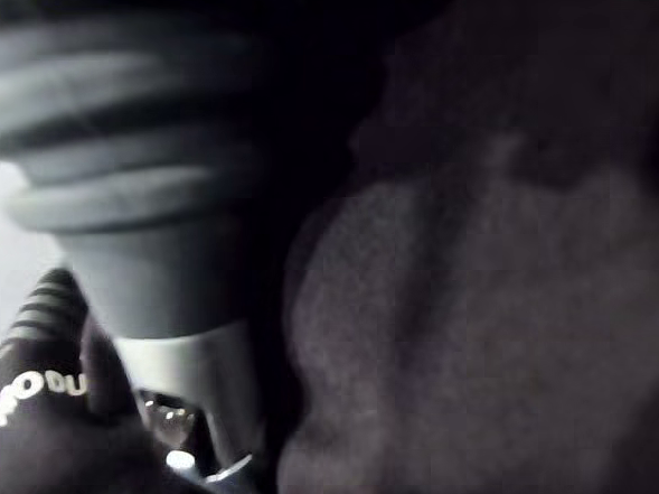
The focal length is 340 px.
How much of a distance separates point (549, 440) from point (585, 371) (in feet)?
0.054

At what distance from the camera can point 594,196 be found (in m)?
0.077

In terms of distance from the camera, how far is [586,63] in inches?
3.03

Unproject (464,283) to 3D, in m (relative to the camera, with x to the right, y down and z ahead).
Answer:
(0.032, 0.009, 0.082)

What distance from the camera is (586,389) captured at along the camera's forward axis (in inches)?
2.80

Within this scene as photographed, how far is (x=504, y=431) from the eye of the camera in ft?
0.244

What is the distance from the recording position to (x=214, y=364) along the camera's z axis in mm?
63

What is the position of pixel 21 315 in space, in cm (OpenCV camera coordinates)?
(-7.4, 1.6, 7.7)

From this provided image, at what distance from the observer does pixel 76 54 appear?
42 millimetres

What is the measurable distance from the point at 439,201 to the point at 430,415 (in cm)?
5.2

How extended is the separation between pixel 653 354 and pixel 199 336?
0.090 m

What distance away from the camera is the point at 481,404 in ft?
0.250

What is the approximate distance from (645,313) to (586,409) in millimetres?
23

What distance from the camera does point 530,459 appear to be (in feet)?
0.235

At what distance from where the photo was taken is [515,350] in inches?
3.02

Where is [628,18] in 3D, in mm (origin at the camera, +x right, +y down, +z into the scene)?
(64, -49, 75)

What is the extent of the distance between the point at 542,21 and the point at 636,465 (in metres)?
0.096

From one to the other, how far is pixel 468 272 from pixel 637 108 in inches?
1.88
